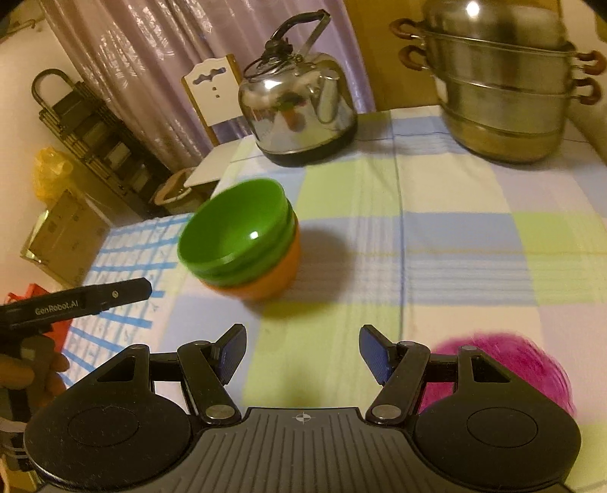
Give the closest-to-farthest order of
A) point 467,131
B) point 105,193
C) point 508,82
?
1. point 508,82
2. point 467,131
3. point 105,193

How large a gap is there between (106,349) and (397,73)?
1.252 metres

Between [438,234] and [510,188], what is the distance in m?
0.160

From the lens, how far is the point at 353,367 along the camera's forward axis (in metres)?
0.296

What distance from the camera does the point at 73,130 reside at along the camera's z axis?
4.423 ft

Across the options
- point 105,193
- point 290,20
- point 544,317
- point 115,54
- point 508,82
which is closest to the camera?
point 544,317

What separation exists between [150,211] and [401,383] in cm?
227.4

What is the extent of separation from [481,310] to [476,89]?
31.5 centimetres

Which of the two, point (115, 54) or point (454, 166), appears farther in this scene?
point (115, 54)

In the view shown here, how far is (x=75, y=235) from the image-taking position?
1.164 meters

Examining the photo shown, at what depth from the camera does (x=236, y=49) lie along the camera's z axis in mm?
1177

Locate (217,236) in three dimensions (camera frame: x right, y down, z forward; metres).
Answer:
(-0.120, -0.038, 0.388)

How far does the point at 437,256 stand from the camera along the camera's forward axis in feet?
1.101

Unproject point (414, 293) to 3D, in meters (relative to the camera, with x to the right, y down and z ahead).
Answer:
(0.133, 0.036, 0.320)

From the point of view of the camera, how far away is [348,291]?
14.01 inches

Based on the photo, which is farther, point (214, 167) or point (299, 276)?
point (214, 167)

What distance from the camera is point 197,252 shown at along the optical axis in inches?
14.25

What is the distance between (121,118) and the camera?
1653mm

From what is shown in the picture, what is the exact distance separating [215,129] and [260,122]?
132.7 cm

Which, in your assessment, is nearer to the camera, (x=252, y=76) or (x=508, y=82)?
(x=508, y=82)

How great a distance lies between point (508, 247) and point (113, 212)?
7.013 ft

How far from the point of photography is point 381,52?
470 mm

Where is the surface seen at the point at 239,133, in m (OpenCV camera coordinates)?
(-0.389, -0.814, 1.623)
